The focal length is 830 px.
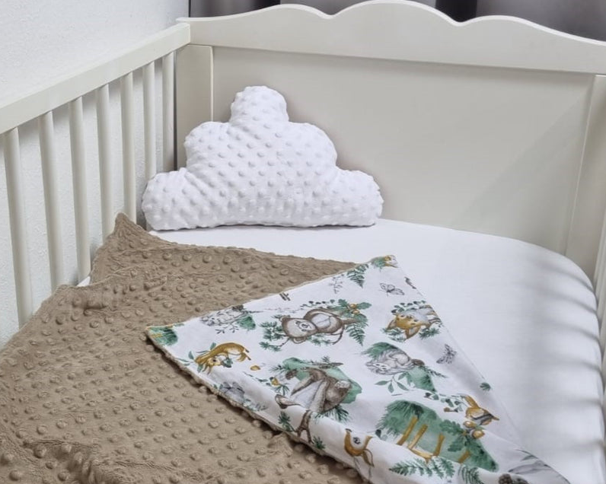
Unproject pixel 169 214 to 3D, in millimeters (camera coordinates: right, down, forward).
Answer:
(-224, -46, 1382)

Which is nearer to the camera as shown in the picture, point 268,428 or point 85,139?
point 268,428

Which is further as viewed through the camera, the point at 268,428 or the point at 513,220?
the point at 513,220

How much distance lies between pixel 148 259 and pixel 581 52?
0.77 metres

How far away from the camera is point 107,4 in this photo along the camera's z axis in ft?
4.26

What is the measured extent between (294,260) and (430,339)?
283 mm

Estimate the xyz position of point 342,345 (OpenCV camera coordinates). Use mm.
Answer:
(51, 133, 1069)

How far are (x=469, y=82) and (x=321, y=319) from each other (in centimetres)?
54

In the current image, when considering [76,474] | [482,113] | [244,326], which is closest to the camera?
[76,474]

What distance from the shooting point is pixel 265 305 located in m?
1.15

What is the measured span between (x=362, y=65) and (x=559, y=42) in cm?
33

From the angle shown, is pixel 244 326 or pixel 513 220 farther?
pixel 513 220

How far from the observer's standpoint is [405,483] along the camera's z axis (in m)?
0.82

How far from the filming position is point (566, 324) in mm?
1165

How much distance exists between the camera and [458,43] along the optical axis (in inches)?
54.6

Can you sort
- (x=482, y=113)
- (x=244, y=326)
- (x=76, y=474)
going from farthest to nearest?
(x=482, y=113)
(x=244, y=326)
(x=76, y=474)

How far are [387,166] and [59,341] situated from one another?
69 cm

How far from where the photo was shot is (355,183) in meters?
1.44

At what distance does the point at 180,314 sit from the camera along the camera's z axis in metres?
1.15

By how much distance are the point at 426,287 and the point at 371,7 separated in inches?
19.8

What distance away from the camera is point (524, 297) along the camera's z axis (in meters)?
1.23

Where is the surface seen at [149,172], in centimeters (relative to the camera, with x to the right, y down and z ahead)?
(-27, -12, 146)

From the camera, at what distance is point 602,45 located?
133 centimetres
